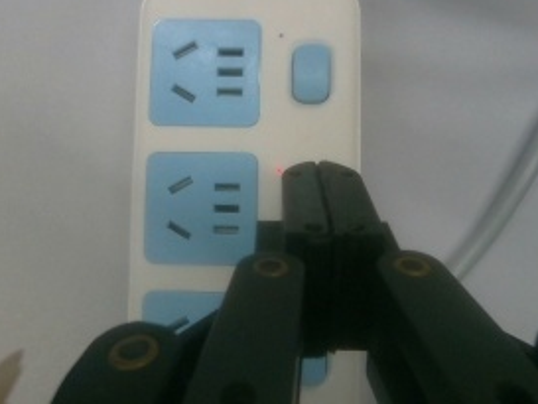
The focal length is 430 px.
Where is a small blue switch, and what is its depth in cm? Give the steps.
Position in the image: (312, 54)
Edge pixels: (311, 44), (311, 103)
Size in pixels = 103 − 44 = 59 px
True size ≈ 1.9 cm
Depth = focal length × true size / size in pixels = 430 × 1.9 / 59 = 13.8 cm
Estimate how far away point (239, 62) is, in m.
0.13
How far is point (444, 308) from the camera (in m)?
0.06
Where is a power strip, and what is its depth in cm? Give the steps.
Position in the image: (249, 54)
Edge pixels: (136, 146), (358, 153)
Size in pixels = √((358 − 136)² + (153 − 146)²) = 222 px
True size ≈ 6.9 cm
Depth = focal length × true size / size in pixels = 430 × 6.9 / 222 = 13.4 cm
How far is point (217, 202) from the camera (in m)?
0.13
